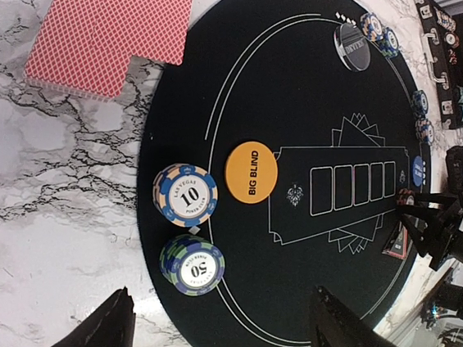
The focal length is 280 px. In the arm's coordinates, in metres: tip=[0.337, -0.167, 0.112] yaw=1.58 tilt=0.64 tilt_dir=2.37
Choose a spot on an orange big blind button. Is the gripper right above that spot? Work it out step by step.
Orange big blind button: at (251, 171)
Spot straight below the gripper: (153, 239)
Gap right in the image ~ 0.079 m
Gap up in the image ~ 0.045 m
Image right, in the arm's axes = (cos(yaw), sin(yaw)) = (cos(1.58), sin(1.58)) = (-0.009, 1.000)
Image up, in the arm's axes = (-sin(yaw), cos(yaw)) = (-1.000, -0.009)
Move = gap right * image right + gap up * image up = 0.079 * (-0.009, 1.000) + 0.045 * (-1.000, -0.009) = (-0.046, 0.079) m
Goal = tip + move = (0.337, -0.167) + (-0.046, 0.079) = (0.291, -0.088) m
Distance to move = sqrt((-0.046)**2 + 0.079**2) = 0.091 m
Lined up (within 0.02 m)? 0.091 >= 0.02, so no
